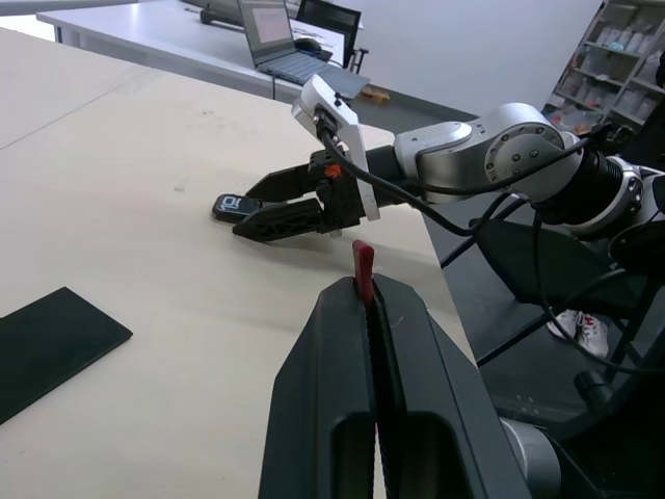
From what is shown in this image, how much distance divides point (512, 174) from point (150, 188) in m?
0.29

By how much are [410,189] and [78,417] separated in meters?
0.25

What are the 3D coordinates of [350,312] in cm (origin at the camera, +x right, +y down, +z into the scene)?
(0.4, 1.2, 7.5)

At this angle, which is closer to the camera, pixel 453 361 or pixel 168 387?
pixel 453 361

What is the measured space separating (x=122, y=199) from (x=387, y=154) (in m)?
0.21

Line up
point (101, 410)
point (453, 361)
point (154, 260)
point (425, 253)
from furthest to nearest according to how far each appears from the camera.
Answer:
point (425, 253)
point (154, 260)
point (101, 410)
point (453, 361)

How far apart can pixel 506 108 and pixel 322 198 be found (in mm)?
149

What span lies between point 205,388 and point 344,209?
15.9 centimetres

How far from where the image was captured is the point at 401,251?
0.37m

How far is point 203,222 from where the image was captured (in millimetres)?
327

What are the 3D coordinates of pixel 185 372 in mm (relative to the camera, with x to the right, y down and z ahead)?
(-75, 65, 213)

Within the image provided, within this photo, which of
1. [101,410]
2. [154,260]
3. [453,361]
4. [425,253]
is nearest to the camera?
[453,361]

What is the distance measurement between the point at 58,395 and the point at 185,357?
59mm

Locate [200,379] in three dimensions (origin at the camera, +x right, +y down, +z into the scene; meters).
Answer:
(-0.067, 0.068, 0.211)

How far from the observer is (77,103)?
1.475 feet

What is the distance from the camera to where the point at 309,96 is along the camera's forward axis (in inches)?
10.23

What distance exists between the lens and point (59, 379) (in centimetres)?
19.0

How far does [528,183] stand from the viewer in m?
0.30

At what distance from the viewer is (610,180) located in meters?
0.30

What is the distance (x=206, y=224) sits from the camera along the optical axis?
0.33m

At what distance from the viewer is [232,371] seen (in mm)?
219

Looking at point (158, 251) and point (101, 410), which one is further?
point (158, 251)

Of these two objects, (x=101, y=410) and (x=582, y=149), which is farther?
(x=582, y=149)
